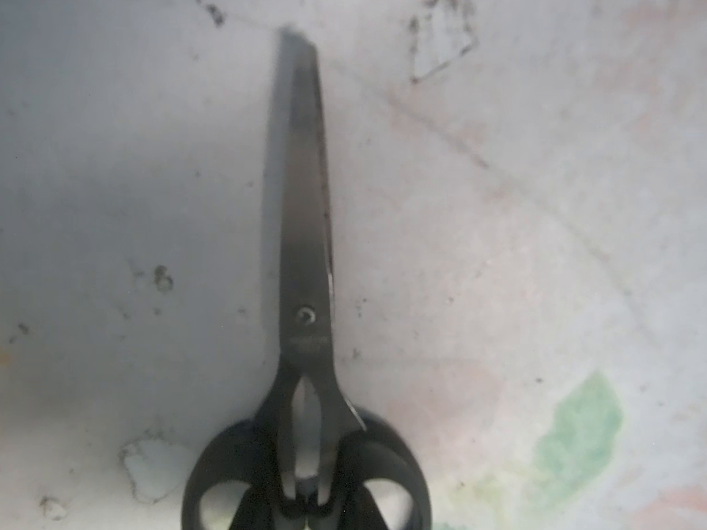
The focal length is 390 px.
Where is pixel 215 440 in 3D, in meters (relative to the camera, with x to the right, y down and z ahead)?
(-0.030, 0.035, 0.080)

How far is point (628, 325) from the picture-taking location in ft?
0.273

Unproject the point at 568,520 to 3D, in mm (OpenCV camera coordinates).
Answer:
(53, 60, 104)

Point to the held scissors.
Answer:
(301,237)

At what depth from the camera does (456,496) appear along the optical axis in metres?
0.097

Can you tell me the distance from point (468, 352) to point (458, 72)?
4.9 centimetres

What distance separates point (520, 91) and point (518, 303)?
0.118ft

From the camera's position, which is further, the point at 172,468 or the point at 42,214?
the point at 172,468

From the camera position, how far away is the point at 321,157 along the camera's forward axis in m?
0.062

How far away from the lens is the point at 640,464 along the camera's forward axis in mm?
98

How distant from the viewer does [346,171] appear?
0.066 metres

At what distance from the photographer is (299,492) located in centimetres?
8.6

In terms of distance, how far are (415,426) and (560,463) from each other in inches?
1.42

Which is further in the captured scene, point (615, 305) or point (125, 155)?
point (615, 305)

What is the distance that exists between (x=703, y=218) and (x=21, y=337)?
13.0 centimetres

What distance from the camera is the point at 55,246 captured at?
6.5cm

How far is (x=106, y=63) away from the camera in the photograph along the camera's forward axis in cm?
5.6
